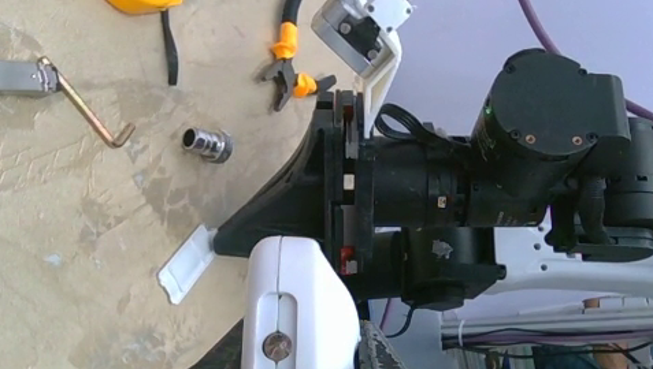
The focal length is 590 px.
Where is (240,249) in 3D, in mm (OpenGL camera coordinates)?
(-55, -42, -377)

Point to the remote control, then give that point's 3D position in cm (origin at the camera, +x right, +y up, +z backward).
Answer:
(299, 350), at (-0.5, -2.8, -9.8)

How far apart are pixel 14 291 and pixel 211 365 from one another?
195 mm

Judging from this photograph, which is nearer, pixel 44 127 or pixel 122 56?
pixel 44 127

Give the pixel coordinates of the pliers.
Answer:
[288,43]

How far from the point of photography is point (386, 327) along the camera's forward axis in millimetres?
670

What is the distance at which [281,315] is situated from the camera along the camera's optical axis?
0.104 m

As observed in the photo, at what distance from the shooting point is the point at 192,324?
14.34 inches

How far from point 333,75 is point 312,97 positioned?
47 mm

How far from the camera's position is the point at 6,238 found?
0.863ft

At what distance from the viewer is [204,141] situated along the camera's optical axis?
1.254ft

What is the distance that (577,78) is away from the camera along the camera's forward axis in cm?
28.8

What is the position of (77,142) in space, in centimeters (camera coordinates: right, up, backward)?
(-12.8, 2.1, -30.9)

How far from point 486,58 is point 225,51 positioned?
0.396m

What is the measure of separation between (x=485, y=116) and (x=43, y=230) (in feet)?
0.730

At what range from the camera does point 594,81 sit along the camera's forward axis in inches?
11.32

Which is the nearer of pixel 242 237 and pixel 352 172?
pixel 352 172

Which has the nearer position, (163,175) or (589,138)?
(589,138)

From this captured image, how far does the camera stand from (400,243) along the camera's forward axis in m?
0.498
